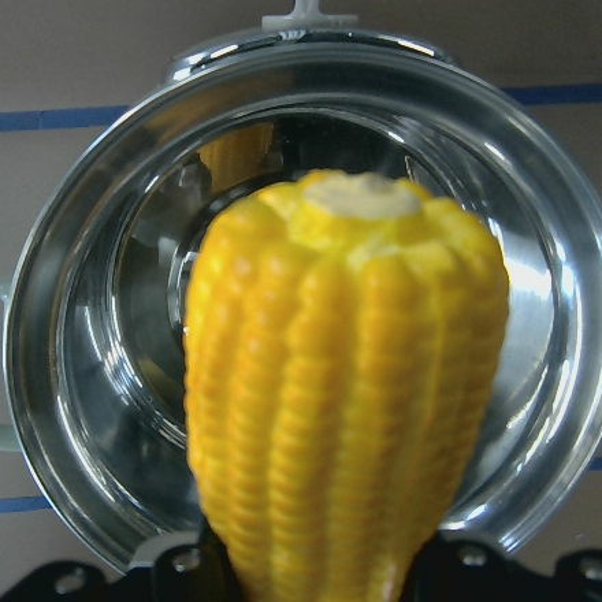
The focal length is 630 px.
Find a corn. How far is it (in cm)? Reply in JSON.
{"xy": [348, 307], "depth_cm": 8.5}
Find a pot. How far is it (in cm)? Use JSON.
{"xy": [259, 108], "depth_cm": 22.8}
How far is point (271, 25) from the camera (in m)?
0.24
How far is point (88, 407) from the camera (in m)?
0.28
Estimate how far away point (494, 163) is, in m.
0.25
